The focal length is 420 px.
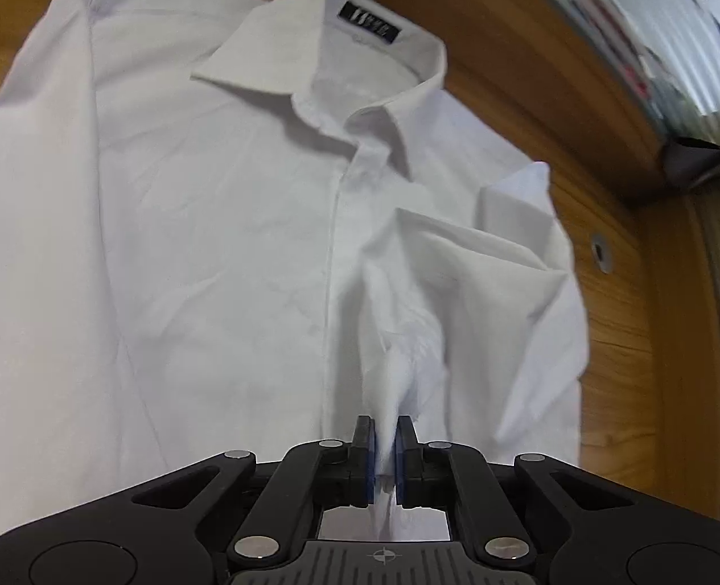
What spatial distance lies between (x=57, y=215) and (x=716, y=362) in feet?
2.401

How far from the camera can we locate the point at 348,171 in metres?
0.277

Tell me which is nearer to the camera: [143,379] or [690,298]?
[143,379]

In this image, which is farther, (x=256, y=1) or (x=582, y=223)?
(x=582, y=223)

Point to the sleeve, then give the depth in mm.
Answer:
(474, 279), 257 mm

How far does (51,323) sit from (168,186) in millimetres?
96

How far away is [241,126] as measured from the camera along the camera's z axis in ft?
0.793

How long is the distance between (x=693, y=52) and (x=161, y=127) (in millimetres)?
536

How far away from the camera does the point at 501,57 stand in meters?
0.388

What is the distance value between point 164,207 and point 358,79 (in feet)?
0.619

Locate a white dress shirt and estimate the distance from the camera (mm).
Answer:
(173,245), 208 mm

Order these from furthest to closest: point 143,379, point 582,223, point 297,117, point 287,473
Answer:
point 582,223 > point 297,117 > point 143,379 > point 287,473

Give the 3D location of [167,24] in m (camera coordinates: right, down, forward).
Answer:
(-0.132, -0.182, 0.226)

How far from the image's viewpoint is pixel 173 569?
0.049 metres

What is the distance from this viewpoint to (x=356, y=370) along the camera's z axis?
0.812ft

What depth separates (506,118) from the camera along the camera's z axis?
429mm

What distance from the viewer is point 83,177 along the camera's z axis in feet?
0.578

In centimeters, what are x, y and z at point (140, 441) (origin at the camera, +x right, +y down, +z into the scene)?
(-10.6, 6.9, 17.6)

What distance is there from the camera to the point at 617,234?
546 millimetres
